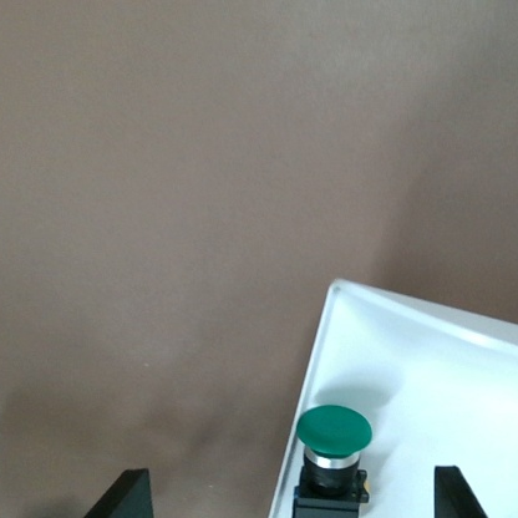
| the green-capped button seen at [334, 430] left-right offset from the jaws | right by 1.6 centimeters |
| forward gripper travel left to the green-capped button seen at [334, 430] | 7.4 centimeters |
